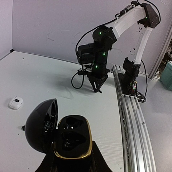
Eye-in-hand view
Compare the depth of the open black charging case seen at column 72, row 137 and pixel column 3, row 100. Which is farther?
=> My answer is pixel column 3, row 100.
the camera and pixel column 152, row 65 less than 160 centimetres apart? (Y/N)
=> Y
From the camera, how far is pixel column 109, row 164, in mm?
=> Roughly 314 millimetres from the viewpoint.
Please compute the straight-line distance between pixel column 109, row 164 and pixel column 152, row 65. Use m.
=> The distance is about 0.756 metres.
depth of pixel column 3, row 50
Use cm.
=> About 66.0 centimetres.
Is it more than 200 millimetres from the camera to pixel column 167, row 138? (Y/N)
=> Y
